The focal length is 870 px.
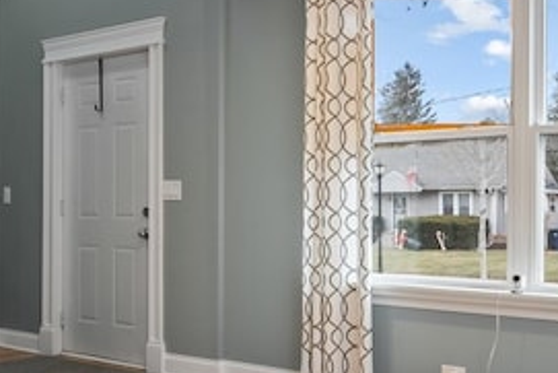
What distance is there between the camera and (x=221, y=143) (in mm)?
5002

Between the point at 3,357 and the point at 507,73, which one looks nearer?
the point at 507,73

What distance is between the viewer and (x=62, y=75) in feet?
19.4

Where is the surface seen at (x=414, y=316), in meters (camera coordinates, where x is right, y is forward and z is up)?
(0.66, 4.31, -0.64)

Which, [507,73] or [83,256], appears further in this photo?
[83,256]

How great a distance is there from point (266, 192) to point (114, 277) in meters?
1.42

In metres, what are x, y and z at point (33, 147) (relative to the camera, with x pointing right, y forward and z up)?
(-1.72, 6.00, 0.27)

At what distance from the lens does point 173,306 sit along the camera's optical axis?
5178mm

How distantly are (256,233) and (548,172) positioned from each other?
161cm

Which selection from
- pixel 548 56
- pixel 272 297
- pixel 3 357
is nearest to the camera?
pixel 548 56

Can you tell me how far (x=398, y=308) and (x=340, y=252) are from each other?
1.29ft

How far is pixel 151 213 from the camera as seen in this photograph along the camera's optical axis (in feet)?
17.6

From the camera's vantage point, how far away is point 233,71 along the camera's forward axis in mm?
4996

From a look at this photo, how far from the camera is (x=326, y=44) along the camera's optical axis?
4478 millimetres

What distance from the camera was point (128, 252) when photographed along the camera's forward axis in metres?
5.57

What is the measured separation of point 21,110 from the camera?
609cm

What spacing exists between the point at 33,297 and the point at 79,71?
1.61m

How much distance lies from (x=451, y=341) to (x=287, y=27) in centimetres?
187

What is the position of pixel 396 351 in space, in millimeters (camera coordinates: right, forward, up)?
(577, 4355, -820)

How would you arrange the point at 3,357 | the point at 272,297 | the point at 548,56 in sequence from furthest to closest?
the point at 3,357 > the point at 272,297 > the point at 548,56

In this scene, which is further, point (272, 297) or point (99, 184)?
point (99, 184)

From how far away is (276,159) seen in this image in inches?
188

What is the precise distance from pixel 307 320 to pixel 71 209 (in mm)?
2186
